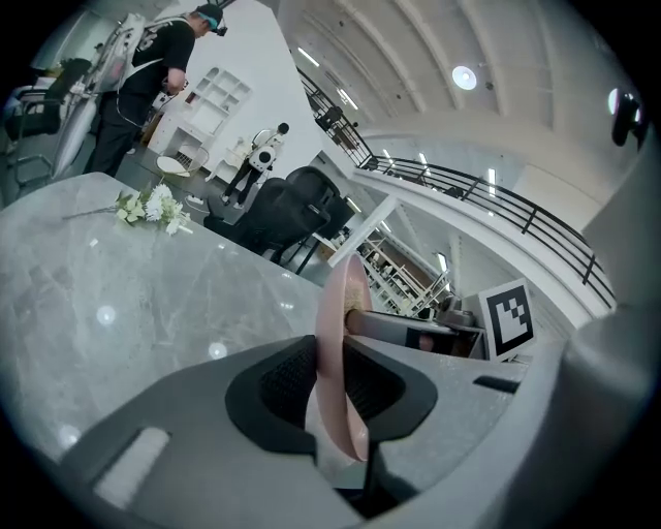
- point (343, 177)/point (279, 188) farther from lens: point (343, 177)
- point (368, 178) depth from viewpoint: 4.6 meters
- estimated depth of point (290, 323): 0.5 meters
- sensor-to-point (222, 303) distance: 0.3 meters
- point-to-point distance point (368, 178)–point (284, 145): 2.8 meters
